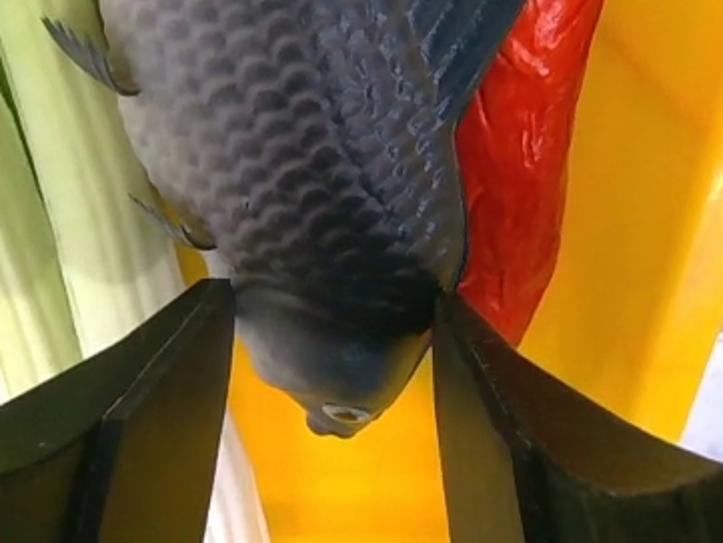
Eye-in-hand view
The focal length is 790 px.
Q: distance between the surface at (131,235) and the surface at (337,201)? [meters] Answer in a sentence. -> The 3D distance between the surface at (131,235) and the surface at (337,201) comes to 0.05 meters.
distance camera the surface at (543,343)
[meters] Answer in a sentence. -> In this image, the depth of the surface at (543,343) is roughly 0.17 meters.
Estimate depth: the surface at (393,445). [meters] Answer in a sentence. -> The camera sees the surface at (393,445) at a depth of 0.22 meters.
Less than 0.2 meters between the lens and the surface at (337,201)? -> Yes
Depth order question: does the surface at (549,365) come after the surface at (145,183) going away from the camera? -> Yes
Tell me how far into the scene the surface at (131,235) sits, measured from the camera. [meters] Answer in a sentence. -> By my estimate, the surface at (131,235) is 0.15 meters from the camera.
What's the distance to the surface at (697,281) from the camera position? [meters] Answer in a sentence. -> The camera's distance to the surface at (697,281) comes out to 0.12 meters.
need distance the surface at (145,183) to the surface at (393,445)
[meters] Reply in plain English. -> Straight-line distance, the surface at (145,183) to the surface at (393,445): 0.11 meters.
